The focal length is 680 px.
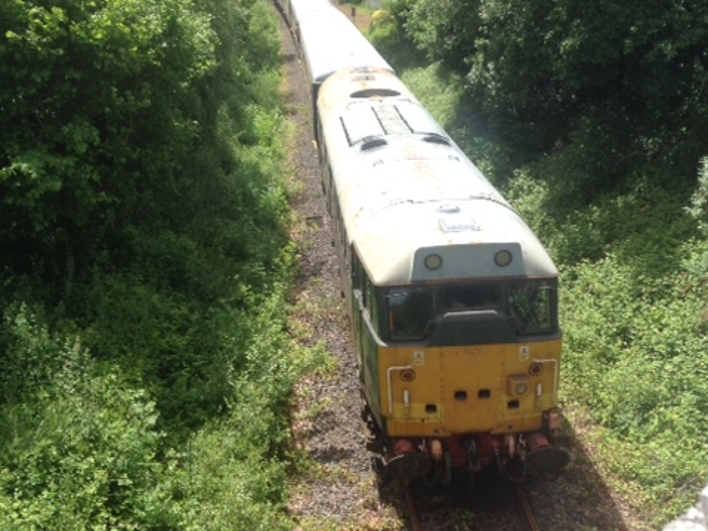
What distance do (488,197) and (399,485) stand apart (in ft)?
11.5

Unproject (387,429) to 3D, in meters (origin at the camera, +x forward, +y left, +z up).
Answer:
(7.08, -0.35, -1.70)

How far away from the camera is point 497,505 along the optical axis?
7622 millimetres

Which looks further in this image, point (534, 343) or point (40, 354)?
point (40, 354)

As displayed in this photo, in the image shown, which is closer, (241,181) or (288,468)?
(288,468)

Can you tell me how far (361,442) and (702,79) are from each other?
8328 mm

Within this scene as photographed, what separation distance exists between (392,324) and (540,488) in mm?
2804

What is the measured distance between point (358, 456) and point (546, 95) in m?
10.7

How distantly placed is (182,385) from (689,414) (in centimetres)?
629

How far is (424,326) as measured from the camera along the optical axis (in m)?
6.77

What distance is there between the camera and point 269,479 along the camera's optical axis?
7.74 meters

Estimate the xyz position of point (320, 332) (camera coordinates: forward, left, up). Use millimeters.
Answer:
(10843, 548, -1061)

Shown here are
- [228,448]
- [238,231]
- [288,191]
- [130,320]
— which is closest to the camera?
[228,448]

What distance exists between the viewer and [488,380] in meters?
6.85

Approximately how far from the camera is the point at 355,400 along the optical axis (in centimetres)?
922

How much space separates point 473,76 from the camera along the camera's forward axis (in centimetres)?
1682

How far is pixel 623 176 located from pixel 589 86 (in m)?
2.39

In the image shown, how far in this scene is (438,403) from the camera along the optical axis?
692cm

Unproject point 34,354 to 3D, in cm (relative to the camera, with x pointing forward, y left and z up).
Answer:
(814, 389, -108)

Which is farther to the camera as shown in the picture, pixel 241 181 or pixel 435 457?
pixel 241 181

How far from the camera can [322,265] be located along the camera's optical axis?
1296 centimetres

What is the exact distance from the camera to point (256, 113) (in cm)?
2147

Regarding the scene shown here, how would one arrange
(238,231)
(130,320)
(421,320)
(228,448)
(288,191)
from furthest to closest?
(288,191), (238,231), (130,320), (228,448), (421,320)
